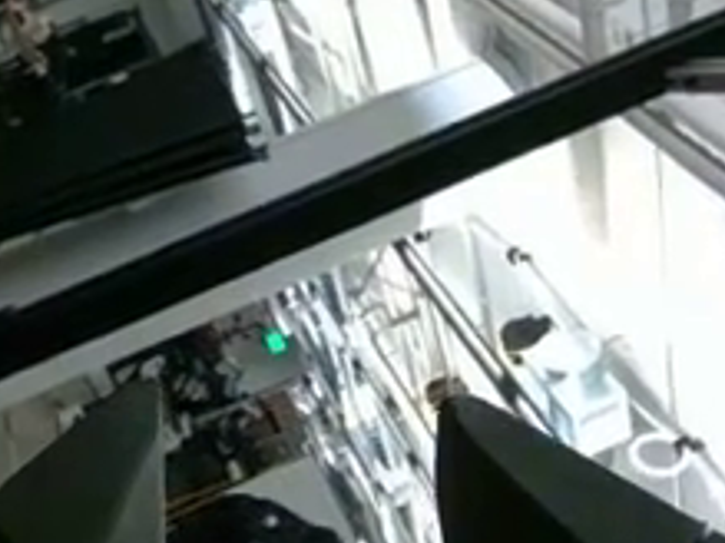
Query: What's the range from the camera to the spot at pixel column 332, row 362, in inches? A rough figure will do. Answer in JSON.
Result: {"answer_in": 206}
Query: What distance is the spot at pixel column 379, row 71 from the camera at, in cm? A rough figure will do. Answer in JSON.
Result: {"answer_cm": 512}
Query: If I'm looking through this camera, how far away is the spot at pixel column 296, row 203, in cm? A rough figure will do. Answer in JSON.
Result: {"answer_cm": 73}
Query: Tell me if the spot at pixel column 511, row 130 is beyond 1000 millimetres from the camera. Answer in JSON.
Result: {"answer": false}
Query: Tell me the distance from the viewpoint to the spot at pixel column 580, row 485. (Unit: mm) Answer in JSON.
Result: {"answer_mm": 87}
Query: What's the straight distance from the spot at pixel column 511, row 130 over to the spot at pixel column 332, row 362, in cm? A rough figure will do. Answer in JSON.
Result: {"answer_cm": 458}
